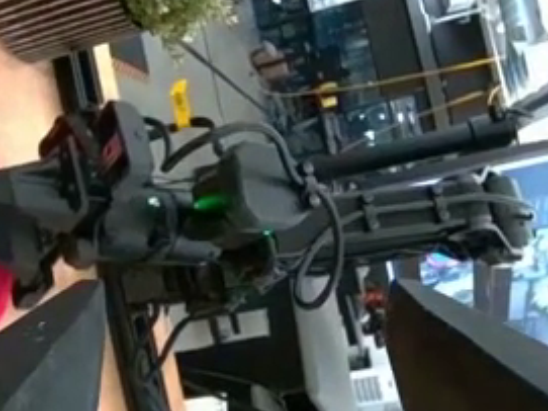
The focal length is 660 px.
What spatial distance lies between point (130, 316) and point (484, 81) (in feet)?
15.455

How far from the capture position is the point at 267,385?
0.970 metres

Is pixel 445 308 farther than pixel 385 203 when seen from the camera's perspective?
No

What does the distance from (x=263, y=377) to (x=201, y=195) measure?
1.915 feet

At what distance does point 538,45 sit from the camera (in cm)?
461.3

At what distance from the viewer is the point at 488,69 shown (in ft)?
16.216

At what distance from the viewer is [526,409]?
7.4cm

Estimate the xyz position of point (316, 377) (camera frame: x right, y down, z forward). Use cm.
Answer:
(6.2, 26.5, 102.7)

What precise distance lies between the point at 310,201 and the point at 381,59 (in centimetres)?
480.3

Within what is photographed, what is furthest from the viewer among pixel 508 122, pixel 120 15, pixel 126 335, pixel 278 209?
pixel 508 122

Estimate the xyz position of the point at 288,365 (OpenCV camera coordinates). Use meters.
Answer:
(0.018, 0.236, 0.977)

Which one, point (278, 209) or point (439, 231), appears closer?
point (278, 209)

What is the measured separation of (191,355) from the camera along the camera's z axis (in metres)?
1.011

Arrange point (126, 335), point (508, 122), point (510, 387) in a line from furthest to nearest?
point (508, 122) → point (126, 335) → point (510, 387)

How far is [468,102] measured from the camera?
16.306 feet

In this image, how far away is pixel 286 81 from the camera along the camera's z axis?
17.321 ft

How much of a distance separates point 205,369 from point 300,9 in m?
4.542

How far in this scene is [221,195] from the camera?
17.17 inches

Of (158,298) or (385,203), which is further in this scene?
(158,298)

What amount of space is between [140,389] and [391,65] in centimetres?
468.6

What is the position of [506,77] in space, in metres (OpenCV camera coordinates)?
(1.590, -0.884, 4.783)

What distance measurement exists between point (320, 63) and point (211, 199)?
16.050 feet

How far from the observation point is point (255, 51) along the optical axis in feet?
17.346
